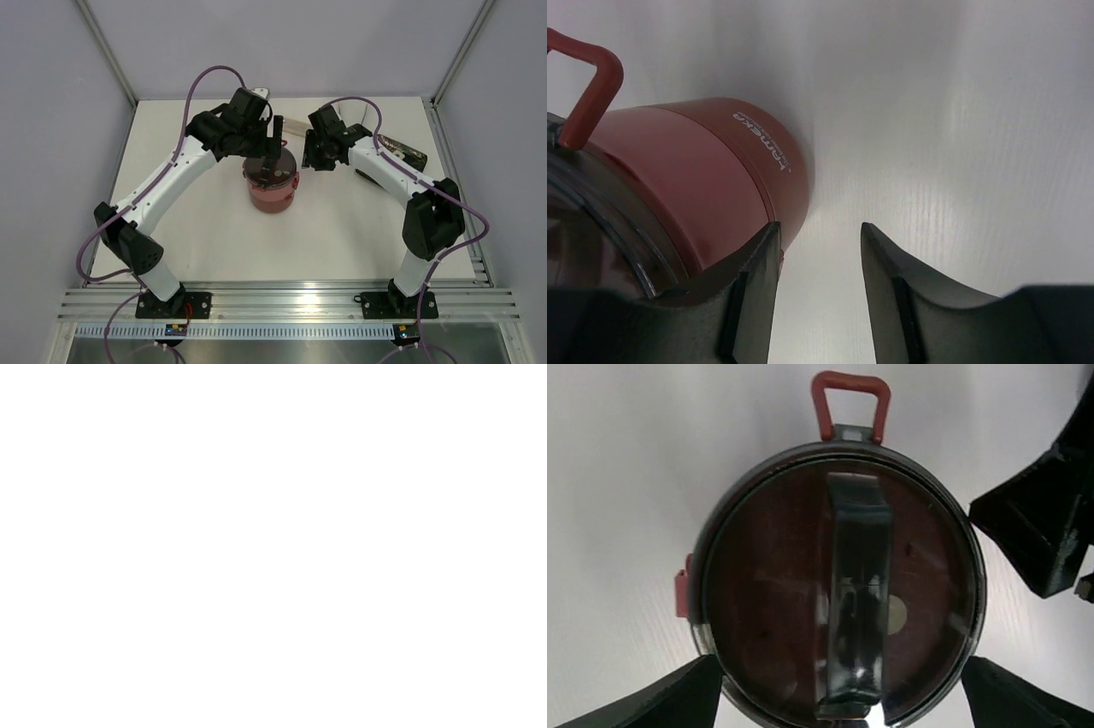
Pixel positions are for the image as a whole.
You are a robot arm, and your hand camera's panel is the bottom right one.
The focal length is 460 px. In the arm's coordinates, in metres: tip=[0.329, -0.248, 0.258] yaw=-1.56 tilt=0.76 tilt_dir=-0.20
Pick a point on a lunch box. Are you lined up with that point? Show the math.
Lunch box: pixel (769, 594)
Going straight down, the gripper lands at: (831, 649)
Gap right in the image ~ -0.023 m
Gap up in the image ~ 0.017 m
Image right, in the arm's axes = (cos(yaw), sin(yaw)) = (cos(-1.56), sin(-1.56)) = (0.011, -1.000)
Image up, in the arm's axes = (-sin(yaw), cos(yaw)) = (1.000, 0.011)
Move = gap right * image right + gap up * image up = -0.023 * (0.011, -1.000) + 0.017 * (1.000, 0.011) = (0.017, 0.023) m
Target = tip + move = (0.329, -0.248) + (0.017, 0.023) = (0.346, -0.225) m
Length of the move = sqrt(0.017**2 + 0.023**2) = 0.029 m
Lined up (within 0.02 m)? 0.029 >= 0.02, so no
